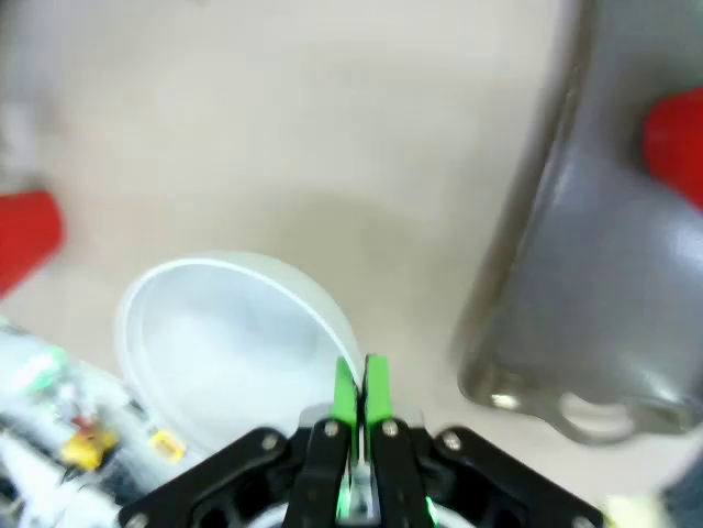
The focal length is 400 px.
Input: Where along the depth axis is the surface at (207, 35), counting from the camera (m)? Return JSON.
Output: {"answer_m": 0.216}
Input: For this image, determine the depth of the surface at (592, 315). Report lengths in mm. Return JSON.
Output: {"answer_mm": 261}
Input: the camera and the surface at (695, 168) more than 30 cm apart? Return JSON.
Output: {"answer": false}
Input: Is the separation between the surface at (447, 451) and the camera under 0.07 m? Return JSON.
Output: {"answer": false}
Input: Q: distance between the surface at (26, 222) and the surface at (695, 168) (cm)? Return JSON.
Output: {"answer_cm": 43.6}
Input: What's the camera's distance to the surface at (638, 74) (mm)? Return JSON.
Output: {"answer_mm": 189}
